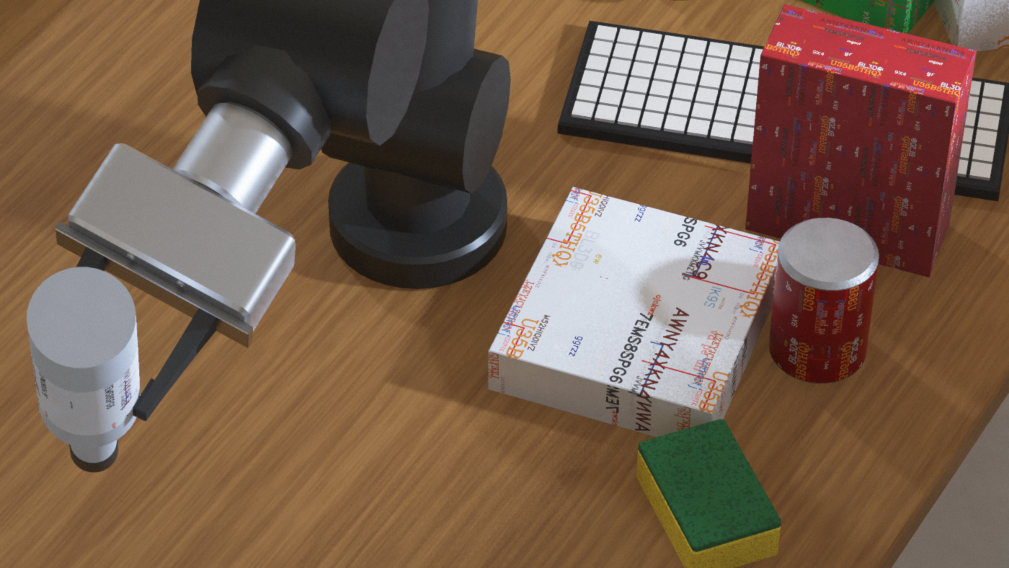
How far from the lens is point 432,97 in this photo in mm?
2249

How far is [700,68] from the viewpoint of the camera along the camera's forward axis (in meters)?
2.510

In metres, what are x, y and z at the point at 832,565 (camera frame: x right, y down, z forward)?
(0.234, 0.201, 2.168)

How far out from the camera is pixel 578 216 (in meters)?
2.348

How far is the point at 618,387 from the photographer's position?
2227 mm

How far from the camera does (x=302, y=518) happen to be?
2196mm

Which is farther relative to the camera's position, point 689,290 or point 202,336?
point 689,290

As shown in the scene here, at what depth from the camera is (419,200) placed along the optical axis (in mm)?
2320

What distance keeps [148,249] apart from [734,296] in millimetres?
623

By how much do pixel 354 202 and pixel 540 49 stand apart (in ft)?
0.870

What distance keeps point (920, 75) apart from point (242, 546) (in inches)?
23.87

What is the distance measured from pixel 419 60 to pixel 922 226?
0.564 m

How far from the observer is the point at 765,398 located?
2.278 meters

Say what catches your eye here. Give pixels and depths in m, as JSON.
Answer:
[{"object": "box", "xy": [635, 316], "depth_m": 2.275}]

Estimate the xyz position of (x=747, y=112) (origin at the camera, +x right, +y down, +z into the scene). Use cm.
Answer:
(19.7, -13.9, 246.9)

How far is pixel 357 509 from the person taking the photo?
7.227ft
